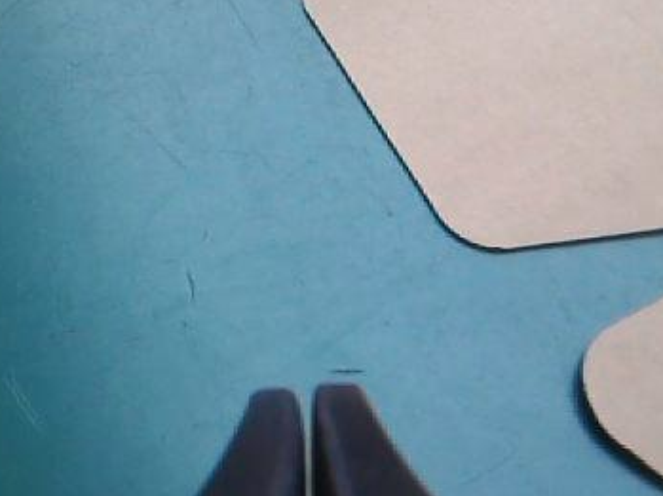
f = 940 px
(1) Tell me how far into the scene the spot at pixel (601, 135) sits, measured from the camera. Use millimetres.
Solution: Approximately 298 millimetres.
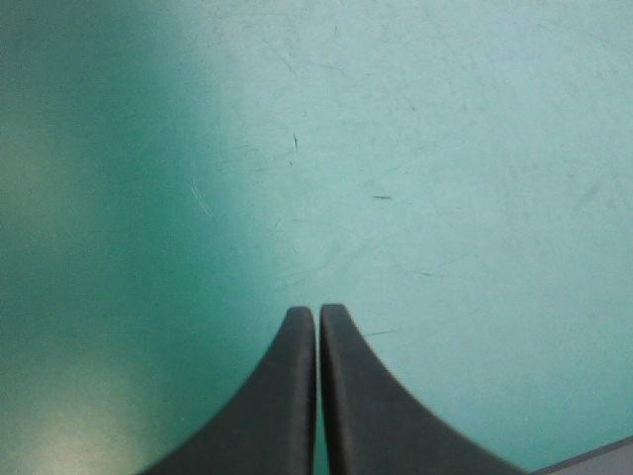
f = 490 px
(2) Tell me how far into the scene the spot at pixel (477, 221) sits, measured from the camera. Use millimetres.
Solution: Approximately 230 millimetres.
